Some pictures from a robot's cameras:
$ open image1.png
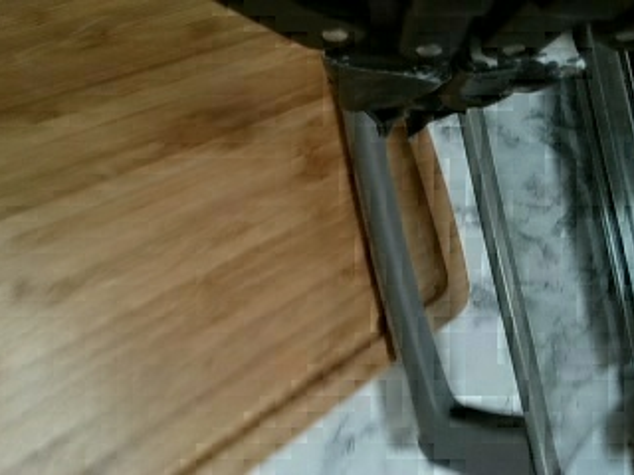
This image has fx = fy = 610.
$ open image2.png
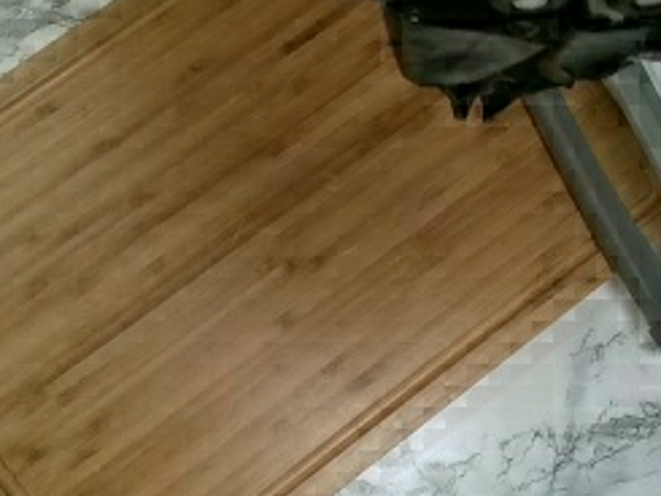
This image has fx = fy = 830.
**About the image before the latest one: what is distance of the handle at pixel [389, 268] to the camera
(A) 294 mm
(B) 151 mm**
(A)

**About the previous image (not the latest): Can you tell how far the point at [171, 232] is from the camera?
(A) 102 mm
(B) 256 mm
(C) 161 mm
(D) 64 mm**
(B)

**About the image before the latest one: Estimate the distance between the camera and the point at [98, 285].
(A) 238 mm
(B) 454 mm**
(A)

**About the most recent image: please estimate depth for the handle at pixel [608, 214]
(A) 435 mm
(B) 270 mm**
(A)

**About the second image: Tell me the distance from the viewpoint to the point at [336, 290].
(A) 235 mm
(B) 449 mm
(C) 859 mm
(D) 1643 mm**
(B)

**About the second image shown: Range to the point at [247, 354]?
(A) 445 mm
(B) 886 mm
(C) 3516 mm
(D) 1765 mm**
(A)

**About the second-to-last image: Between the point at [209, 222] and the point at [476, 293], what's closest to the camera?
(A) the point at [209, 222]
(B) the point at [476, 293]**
(A)

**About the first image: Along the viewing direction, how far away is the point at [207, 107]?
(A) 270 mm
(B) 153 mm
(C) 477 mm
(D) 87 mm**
(A)

